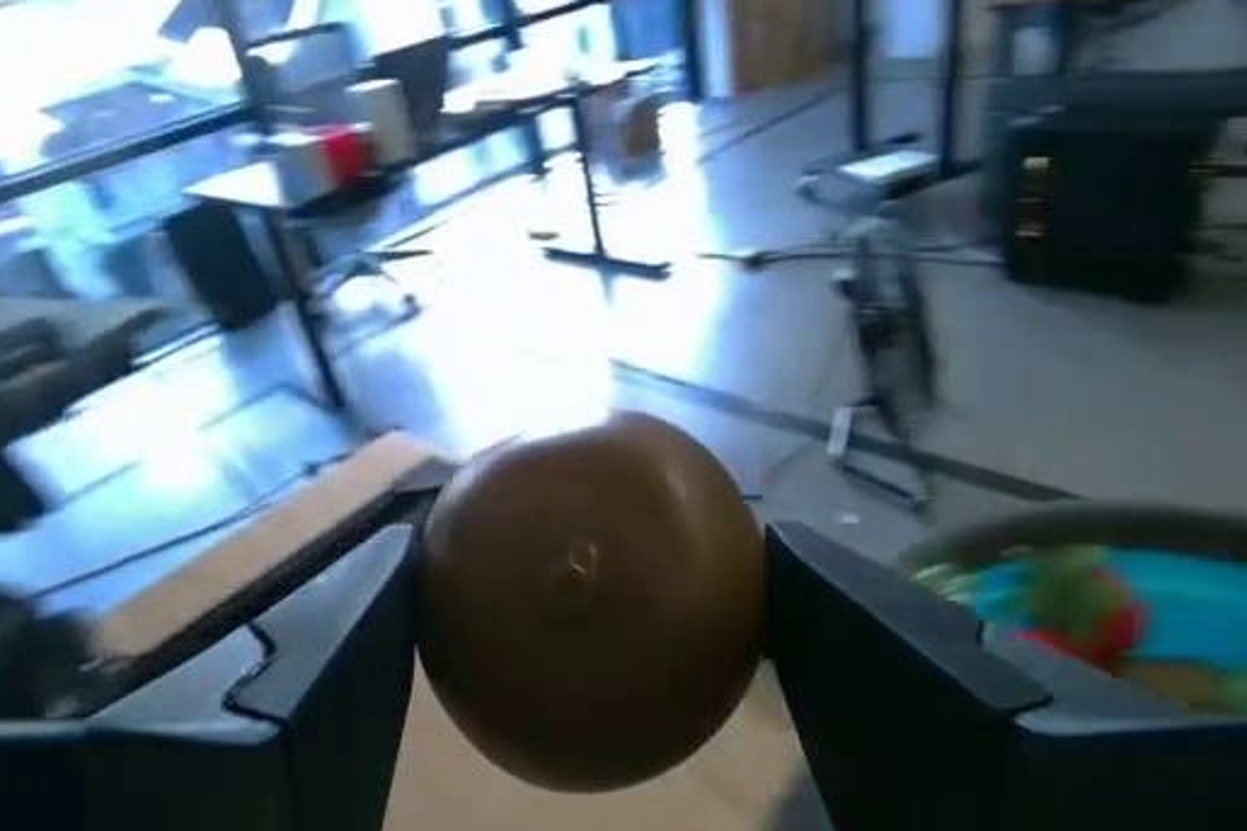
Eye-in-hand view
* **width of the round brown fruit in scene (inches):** 1.6
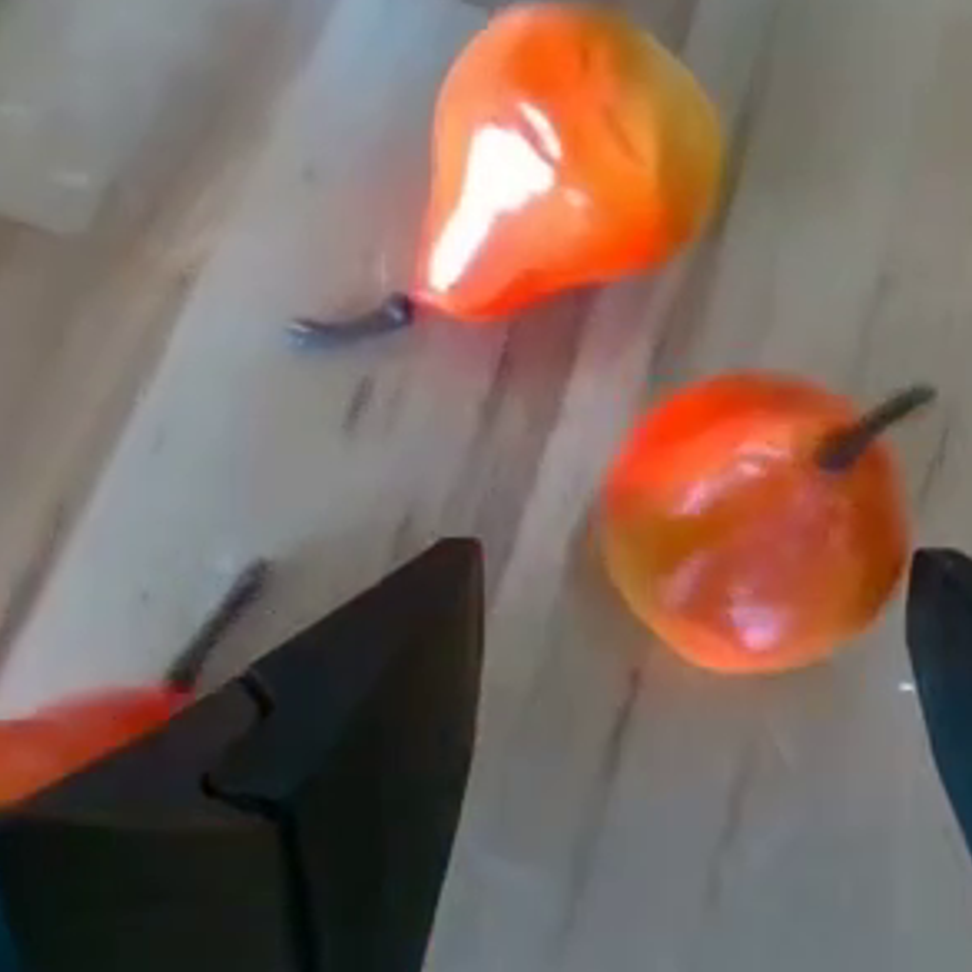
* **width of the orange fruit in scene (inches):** 1.2
